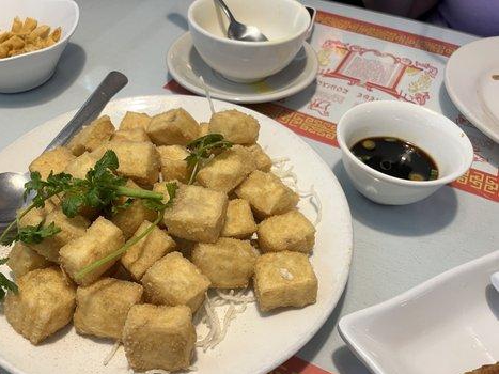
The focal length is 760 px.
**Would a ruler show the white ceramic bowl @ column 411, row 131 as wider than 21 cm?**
Nope.

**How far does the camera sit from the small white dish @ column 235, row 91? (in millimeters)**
Looks like 742 mm.

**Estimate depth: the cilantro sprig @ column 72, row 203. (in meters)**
The cilantro sprig @ column 72, row 203 sits about 0.526 m away.

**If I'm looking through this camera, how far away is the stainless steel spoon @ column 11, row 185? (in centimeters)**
It's roughly 59.2 cm from the lens.

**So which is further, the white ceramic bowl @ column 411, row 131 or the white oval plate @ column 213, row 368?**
The white ceramic bowl is further away.

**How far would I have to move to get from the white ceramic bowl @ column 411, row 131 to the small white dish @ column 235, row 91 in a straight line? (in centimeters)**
~18.1 cm

